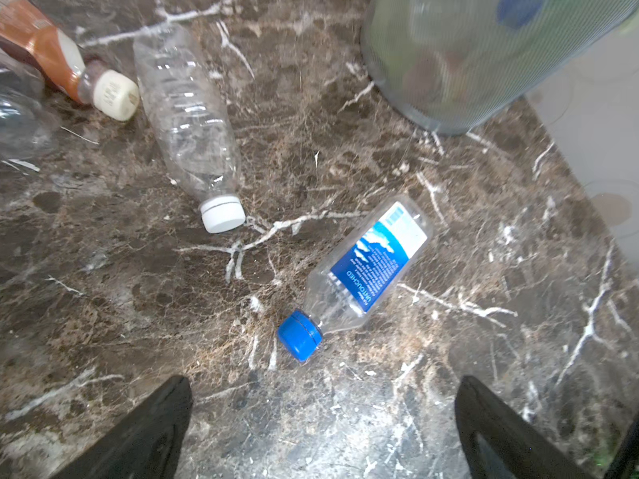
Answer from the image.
what is distance between the blue-labelled bottle at (374, 257) and pixel (261, 271)
In m, please.
Answer:
approximately 0.098 m
farther from camera: pixel (355, 160) than the blue-labelled bottle at (374, 257)? Return a boolean.
Answer:
true
nearer the camera? pixel (564, 334) or pixel (132, 136)
Answer:
pixel (132, 136)
